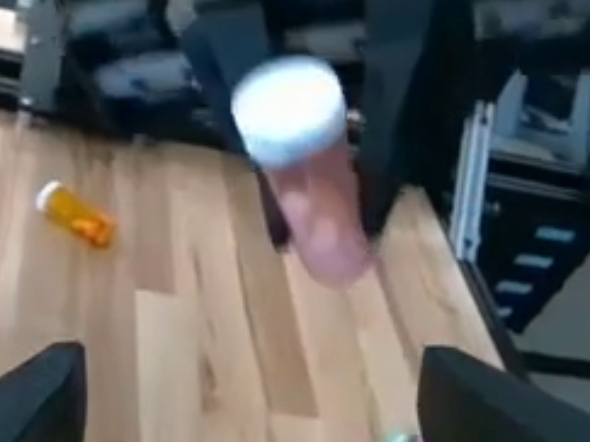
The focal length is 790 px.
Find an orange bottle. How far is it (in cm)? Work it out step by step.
Position in the image: (64, 207)
Edges: (42, 192), (110, 239)
Span in the image = √((110 − 42)² + (239 − 192)²) = 83 px
Real span ≈ 6.6 cm
Depth = focal length × real span / span in the image = 790 × 6.6 / 83 = 62.8 cm
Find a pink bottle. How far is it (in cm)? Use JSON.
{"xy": [280, 139], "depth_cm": 19.9}
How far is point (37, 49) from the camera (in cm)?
75.8
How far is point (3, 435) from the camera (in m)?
0.075
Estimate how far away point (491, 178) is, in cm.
83.6
